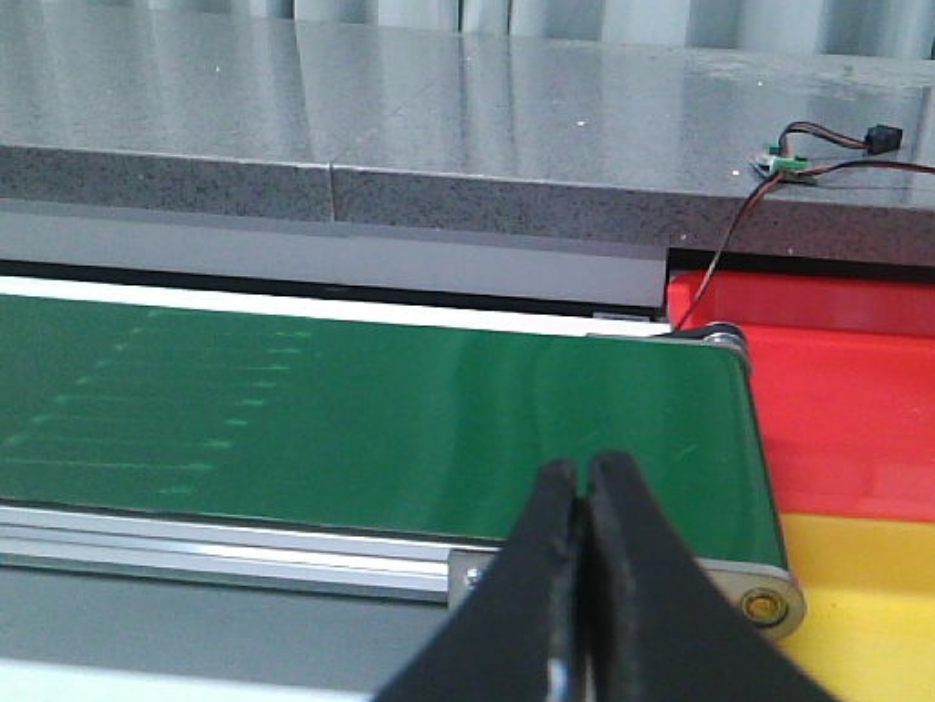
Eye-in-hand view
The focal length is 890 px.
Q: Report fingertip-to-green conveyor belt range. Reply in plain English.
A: Straight-line range from the fingertips to the green conveyor belt: 0.264 metres.
